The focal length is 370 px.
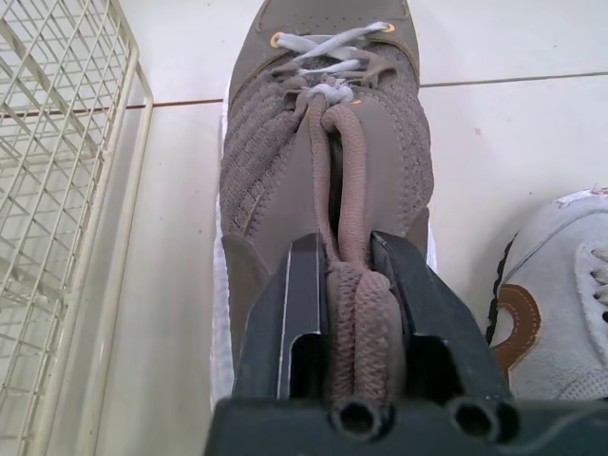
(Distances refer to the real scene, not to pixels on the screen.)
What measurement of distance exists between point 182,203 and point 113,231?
0.124ft

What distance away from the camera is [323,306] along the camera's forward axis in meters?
0.07

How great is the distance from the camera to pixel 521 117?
229 millimetres

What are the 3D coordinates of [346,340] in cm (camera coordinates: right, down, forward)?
(0.8, 2.0, 6.8)

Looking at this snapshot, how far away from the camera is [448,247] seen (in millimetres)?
187

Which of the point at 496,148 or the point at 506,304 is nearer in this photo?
the point at 506,304

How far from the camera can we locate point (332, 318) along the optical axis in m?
0.07

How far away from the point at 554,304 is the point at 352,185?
95 millimetres

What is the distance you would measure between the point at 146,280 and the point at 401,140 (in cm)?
13.7

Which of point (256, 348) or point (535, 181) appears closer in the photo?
point (256, 348)

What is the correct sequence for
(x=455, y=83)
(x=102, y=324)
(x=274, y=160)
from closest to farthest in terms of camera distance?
(x=274, y=160) < (x=102, y=324) < (x=455, y=83)

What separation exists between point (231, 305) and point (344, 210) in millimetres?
52

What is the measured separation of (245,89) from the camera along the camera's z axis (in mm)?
146

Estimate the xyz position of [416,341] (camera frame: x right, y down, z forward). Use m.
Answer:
(0.019, 0.018, 0.062)

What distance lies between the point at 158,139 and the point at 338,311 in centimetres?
19.3

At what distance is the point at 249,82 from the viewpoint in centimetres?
14.8

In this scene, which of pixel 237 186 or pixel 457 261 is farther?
pixel 457 261

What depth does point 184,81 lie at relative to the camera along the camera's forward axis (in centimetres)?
24.4

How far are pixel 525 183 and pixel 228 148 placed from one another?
0.17 metres

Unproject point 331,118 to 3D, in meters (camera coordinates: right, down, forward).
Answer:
(0.008, -0.033, 0.108)

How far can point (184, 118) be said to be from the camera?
23.0cm

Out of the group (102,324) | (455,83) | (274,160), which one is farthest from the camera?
(455,83)

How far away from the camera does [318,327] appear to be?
62mm
